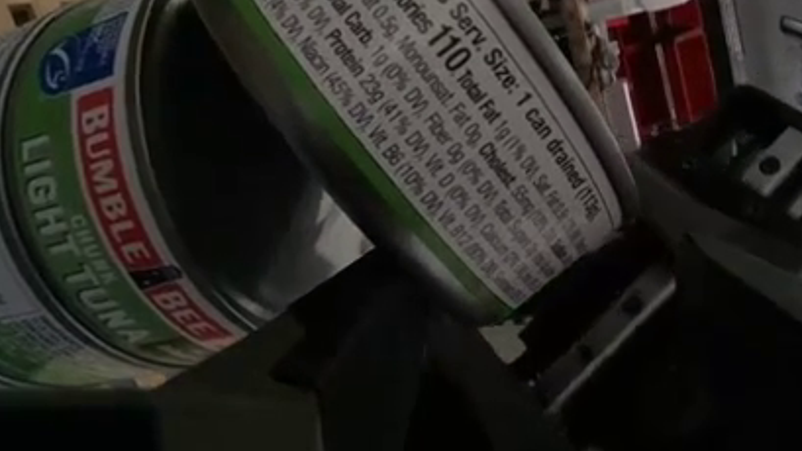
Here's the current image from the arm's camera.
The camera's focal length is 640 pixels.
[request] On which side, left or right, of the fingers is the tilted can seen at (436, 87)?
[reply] left
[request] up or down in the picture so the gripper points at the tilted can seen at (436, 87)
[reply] up
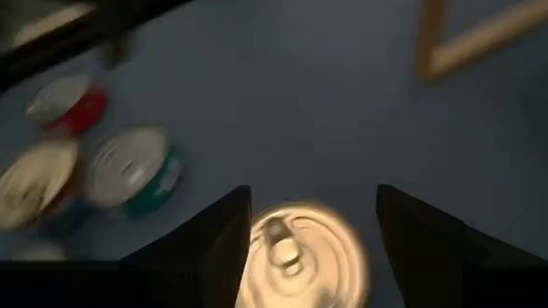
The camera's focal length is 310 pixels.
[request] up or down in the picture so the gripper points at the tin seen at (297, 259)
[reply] down
